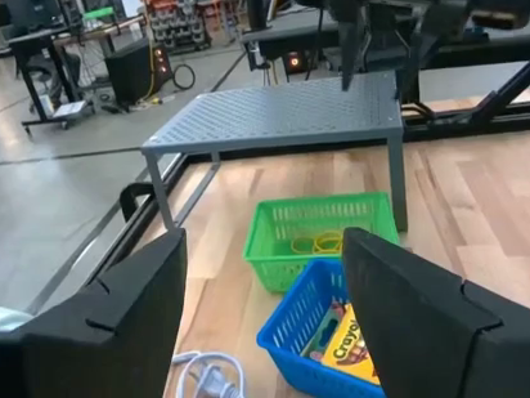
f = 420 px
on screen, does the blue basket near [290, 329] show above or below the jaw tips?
below
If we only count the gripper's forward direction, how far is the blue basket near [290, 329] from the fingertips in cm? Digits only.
18.7
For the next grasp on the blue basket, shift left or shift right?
right
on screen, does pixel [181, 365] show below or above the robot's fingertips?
below
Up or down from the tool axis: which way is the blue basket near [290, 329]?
down
